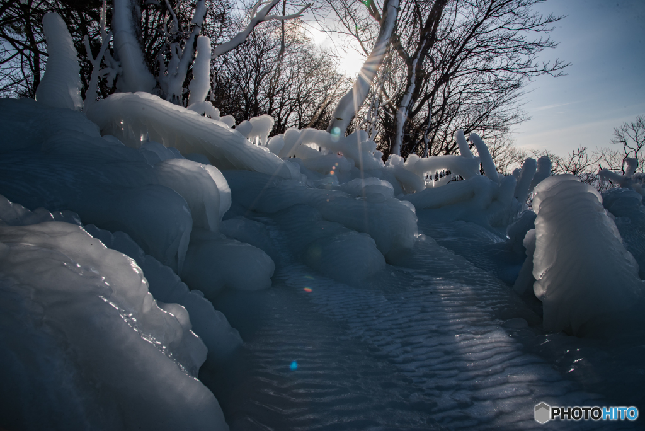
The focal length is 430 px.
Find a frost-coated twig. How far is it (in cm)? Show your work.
Pixel: (96, 70)
Opposite edges: (85, 111), (102, 36)
Size in the image = sqrt((102 - 85)**2 + (111 - 36)**2) = 77 px
Physical size ~ 65.0 cm
Distance from the camera = focal length * physical size / size in the image = 430 * 65.0 / 77 = 363.0 cm
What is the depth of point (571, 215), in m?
1.592
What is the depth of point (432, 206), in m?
3.318
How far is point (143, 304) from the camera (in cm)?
109.8
